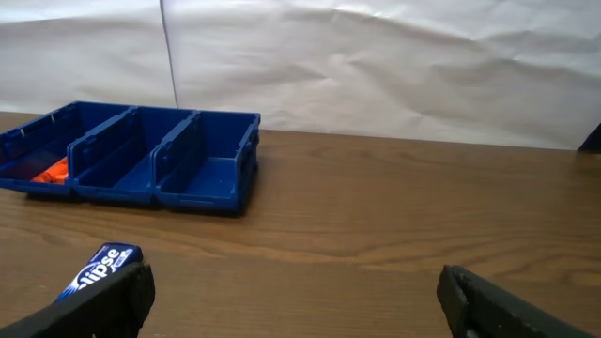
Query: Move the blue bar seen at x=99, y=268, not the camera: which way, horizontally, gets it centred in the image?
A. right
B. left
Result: A. right
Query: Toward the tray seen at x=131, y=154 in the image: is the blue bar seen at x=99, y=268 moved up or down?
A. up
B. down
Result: A. up
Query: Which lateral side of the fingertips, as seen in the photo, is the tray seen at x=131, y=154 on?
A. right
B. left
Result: B. left
